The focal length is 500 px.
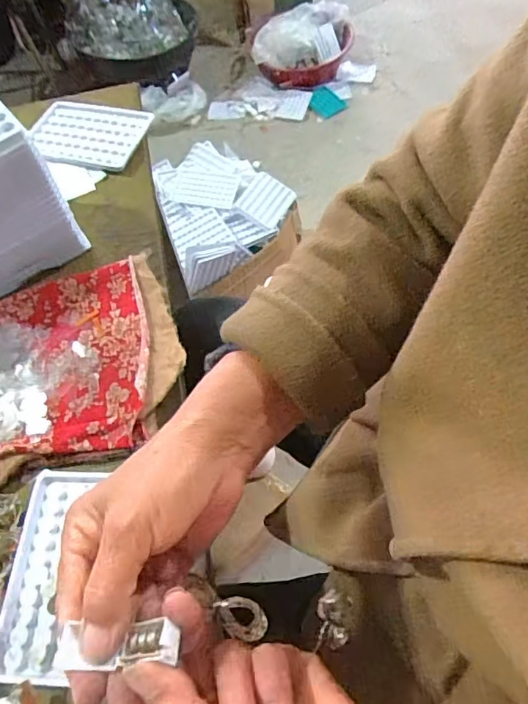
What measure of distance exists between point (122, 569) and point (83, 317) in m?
0.255

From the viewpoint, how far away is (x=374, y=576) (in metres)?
0.356

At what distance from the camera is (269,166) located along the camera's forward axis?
1.573 metres

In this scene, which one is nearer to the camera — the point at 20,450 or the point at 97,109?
the point at 20,450

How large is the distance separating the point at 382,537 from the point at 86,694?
0.703 ft

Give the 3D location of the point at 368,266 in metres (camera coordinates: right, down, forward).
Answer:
(0.062, -0.051, 0.298)

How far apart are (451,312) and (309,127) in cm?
159.9

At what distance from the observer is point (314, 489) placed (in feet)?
1.374

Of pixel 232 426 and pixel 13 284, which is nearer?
pixel 232 426

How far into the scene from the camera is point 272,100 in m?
1.672

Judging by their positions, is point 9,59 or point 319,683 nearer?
point 319,683

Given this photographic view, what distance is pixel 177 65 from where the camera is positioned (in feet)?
5.635

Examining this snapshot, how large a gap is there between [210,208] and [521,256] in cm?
86.9

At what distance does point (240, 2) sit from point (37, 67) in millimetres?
756

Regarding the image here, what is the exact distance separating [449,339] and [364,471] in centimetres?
19.7

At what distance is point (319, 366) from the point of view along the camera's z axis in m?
0.282

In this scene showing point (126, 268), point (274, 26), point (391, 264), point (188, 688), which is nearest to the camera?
point (188, 688)

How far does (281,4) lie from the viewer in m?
2.048

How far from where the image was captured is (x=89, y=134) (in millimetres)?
560

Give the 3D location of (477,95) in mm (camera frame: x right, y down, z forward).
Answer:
(105, -126, 247)

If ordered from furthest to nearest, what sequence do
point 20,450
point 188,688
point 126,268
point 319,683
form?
point 126,268 → point 20,450 → point 319,683 → point 188,688

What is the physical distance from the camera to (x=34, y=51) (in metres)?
1.624

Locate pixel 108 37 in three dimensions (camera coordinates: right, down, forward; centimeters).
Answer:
(-50.7, -103.0, 165.1)
